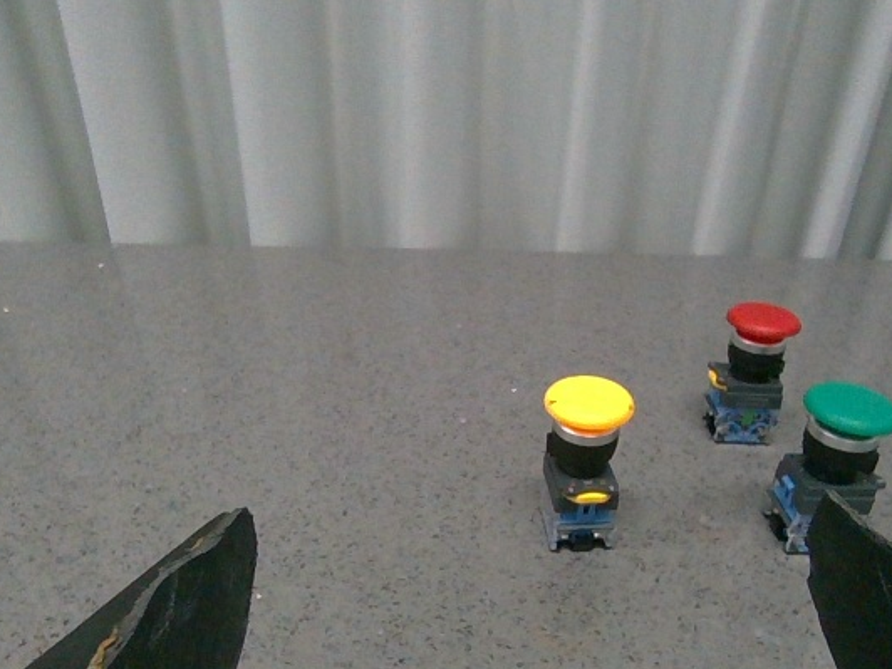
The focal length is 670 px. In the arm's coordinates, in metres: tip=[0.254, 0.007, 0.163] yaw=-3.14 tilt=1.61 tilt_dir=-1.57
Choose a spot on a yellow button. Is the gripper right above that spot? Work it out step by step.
Yellow button: at (586, 465)
Where the gripper would land: below the picture
Gap right in the picture: about 0.048 m
Gap up in the picture: about 0.160 m
Picture right, in the arm's axes = (cos(yaw), sin(yaw)) = (cos(-3.14), sin(-3.14)) = (-1.000, -0.002)
Picture up, in the arm's axes = (-sin(yaw), cos(yaw)) = (0.002, -1.000)
Move = gap right * picture right + gap up * picture up = 0.048 * (-1.000, -0.002) + 0.160 * (0.002, -1.000) = (-0.048, -0.160) m
New position = tip + move = (0.254, 0.007) + (-0.048, -0.160) = (0.206, -0.153) m
Distance to move = sqrt((-0.048)^2 + (-0.160)^2) = 0.167 m
Lined up (within 0.02 m)? 0.167 >= 0.02, so no
